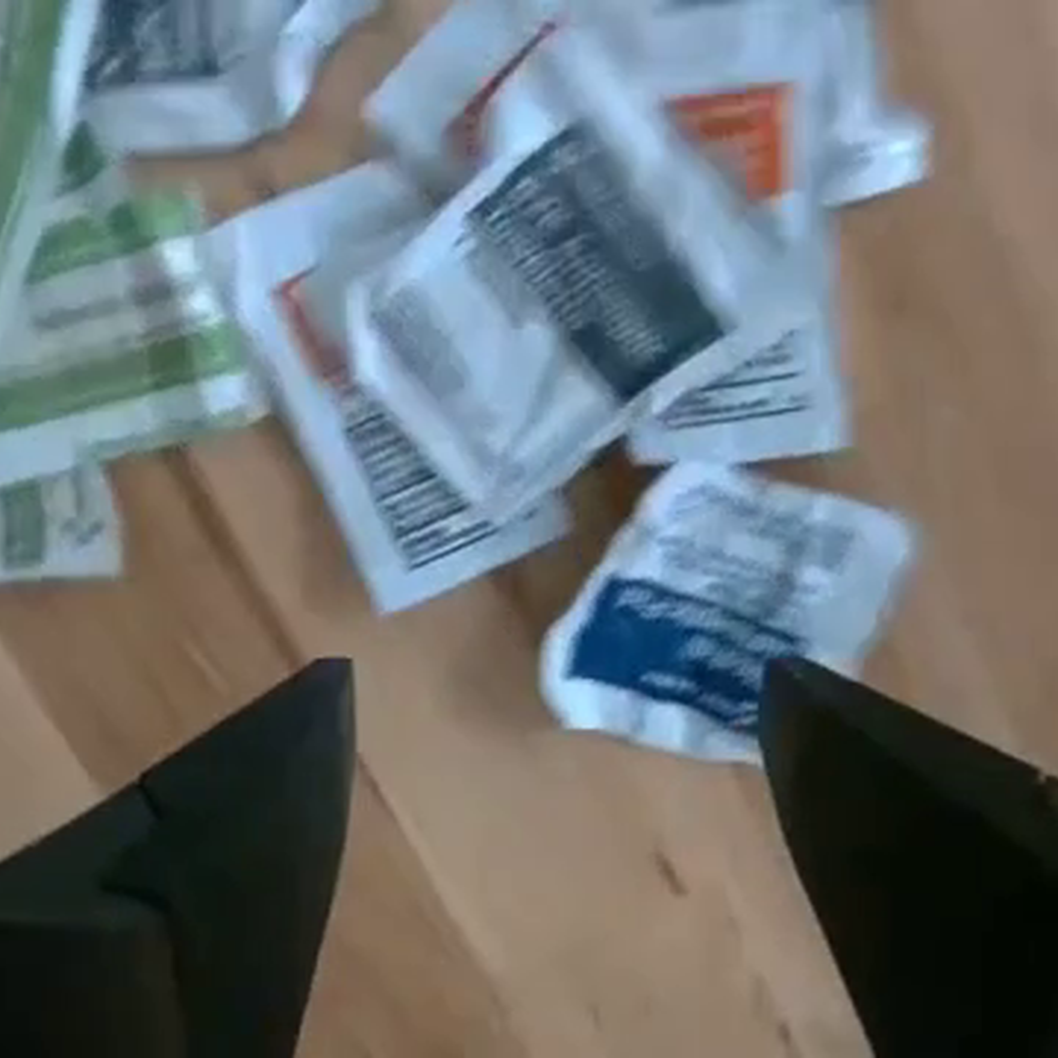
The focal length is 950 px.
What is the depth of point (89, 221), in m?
0.140
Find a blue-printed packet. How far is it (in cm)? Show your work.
Location: (730, 601)
Edges: (687, 756), (761, 477)
Size in the image = sqrt((761 - 687)**2 + (756 - 477)**2) = 289 px
True size ~ 4.8 cm
Depth = focal length * true size / size in the image = 950 * 4.8 / 289 = 15.8 cm
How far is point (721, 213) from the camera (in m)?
0.136
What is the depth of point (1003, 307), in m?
0.141
